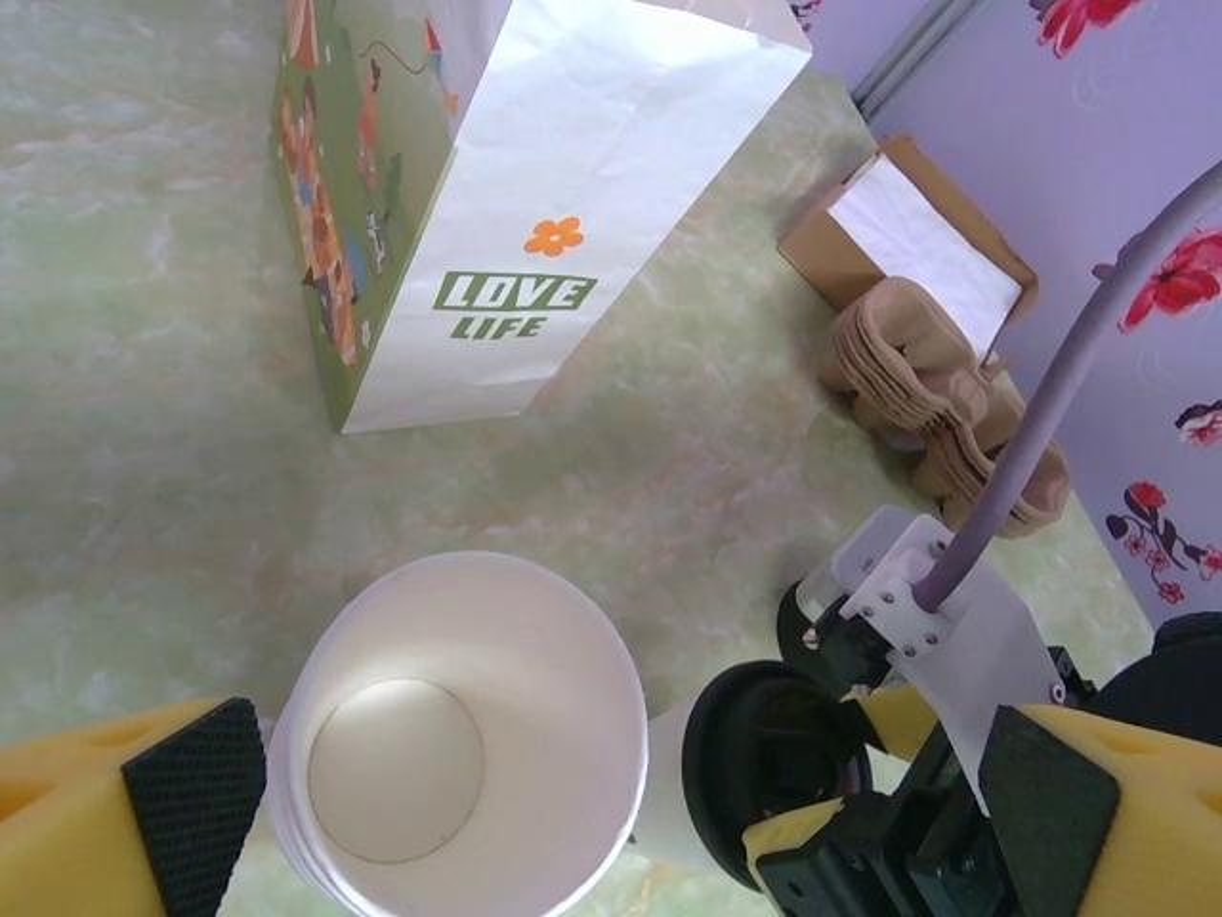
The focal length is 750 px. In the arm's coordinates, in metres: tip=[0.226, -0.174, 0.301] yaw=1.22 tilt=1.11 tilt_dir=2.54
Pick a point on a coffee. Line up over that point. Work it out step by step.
Coffee: at (764, 765)
Where the gripper would land: (354, 817)
Gap right in the image ≈ 0.143 m
Gap up in the image ≈ 0.023 m
Image right, in the arm's axes = (cos(yaw), sin(yaw)) = (cos(1.22), sin(1.22)) = (0.344, 0.939)
Image up, in the arm's axes = (-sin(yaw), cos(yaw)) = (-0.939, 0.344)
Move = gap right × image right + gap up × image up = 0.143 × (0.344, 0.939) + 0.023 × (-0.939, 0.344) = (0.028, 0.142) m
Goal = tip + move = (0.226, -0.174) + (0.028, 0.142) = (0.254, -0.032) m
Distance to move = √(0.028² + 0.142²) = 0.145 m
Lined up before moving (within 0.02 m)? 0.145 ≥ 0.02, so no
